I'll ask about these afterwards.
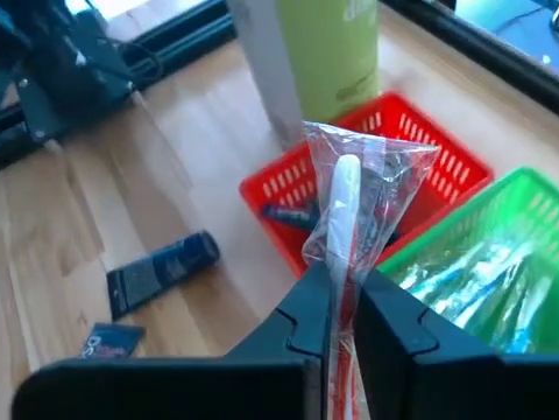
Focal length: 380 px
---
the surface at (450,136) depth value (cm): 26.7
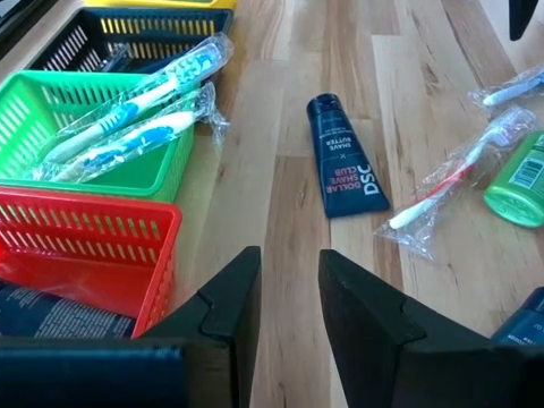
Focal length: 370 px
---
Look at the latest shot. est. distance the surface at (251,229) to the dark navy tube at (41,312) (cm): 13.3
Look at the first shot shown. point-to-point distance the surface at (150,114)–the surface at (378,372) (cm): 42.6
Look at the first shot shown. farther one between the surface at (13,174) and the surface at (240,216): surface at (13,174)
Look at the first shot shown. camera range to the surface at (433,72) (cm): 37.9
